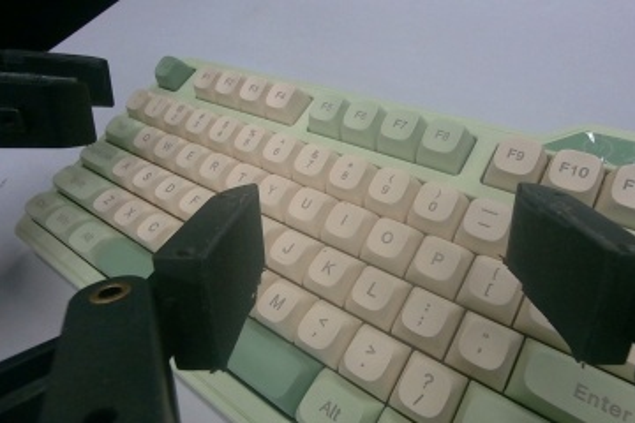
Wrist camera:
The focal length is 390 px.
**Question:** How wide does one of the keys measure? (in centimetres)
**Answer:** 1.7 cm

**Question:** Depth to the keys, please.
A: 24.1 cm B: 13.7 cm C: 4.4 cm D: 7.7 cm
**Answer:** B

